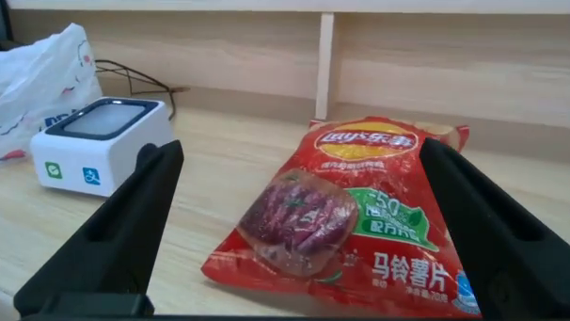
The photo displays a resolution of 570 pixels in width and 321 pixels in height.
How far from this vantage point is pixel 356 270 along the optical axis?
0.17 meters

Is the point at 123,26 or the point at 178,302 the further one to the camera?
the point at 123,26

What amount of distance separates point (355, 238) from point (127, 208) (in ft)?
0.43

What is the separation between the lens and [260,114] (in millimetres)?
493

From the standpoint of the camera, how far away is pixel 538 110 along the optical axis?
0.41 metres

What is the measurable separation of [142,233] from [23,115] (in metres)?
0.40

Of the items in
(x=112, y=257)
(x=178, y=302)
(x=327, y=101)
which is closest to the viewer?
(x=112, y=257)

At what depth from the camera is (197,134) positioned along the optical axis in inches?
16.87

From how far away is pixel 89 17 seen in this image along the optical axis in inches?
26.31

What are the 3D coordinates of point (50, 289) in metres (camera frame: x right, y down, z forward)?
(-0.047, 0.026, 0.061)

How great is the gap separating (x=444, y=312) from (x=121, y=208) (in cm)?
16.4

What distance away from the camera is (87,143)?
278mm

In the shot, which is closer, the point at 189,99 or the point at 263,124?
the point at 263,124

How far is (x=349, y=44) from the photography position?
0.47m

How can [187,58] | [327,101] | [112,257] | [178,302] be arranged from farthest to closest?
[187,58], [327,101], [178,302], [112,257]

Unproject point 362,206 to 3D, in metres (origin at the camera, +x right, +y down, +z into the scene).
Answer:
(0.048, 0.028, 0.190)

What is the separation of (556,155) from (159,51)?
68.2cm

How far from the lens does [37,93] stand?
37.5 cm

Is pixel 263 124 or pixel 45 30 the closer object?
pixel 263 124

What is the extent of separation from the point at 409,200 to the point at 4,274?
28.5cm

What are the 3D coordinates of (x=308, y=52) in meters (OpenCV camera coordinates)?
(0.040, -0.182, 0.518)

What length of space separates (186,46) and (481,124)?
53.6 centimetres

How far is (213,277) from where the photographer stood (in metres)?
0.20
